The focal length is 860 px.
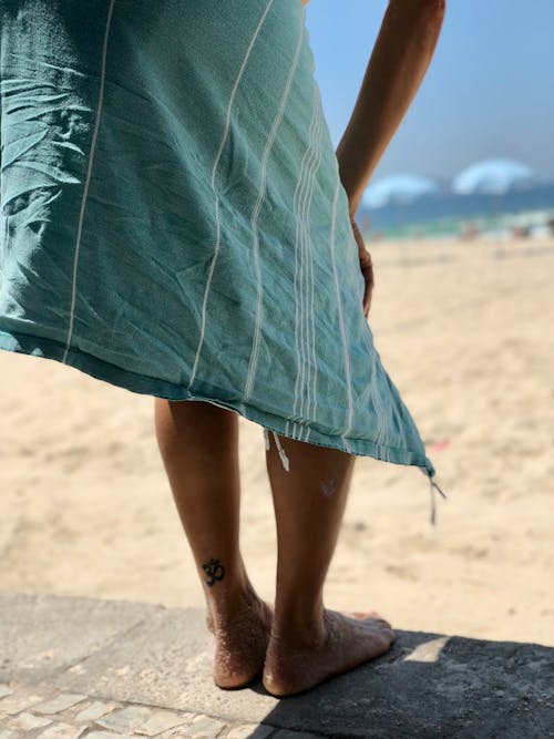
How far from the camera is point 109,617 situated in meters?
2.17

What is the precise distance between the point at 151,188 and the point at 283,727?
0.96m

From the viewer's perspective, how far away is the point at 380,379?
1.57 metres

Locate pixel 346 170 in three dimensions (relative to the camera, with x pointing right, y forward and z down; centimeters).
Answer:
(13, 164, -38)

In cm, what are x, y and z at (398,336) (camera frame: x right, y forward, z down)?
(108, 764, -30)

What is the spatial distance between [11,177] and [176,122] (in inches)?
10.1

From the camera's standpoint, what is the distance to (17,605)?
2.29 m

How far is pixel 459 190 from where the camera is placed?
96.6 feet

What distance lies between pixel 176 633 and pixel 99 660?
196mm

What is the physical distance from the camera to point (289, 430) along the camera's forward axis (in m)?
1.36

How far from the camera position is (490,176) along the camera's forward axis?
1158 inches

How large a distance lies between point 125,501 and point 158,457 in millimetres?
596

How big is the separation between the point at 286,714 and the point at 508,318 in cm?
664

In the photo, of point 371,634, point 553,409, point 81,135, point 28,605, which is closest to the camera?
point 81,135

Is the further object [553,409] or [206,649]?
[553,409]

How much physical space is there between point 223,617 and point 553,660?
652mm

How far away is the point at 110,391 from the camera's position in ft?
19.2

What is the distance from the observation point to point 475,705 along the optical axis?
155cm

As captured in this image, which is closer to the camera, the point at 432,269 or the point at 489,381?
the point at 489,381

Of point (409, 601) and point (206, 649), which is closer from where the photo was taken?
point (206, 649)

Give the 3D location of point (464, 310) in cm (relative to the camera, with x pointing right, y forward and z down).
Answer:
(192, 881, -60)

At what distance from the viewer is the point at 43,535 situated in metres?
3.46

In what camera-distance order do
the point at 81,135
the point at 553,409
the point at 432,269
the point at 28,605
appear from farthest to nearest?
1. the point at 432,269
2. the point at 553,409
3. the point at 28,605
4. the point at 81,135
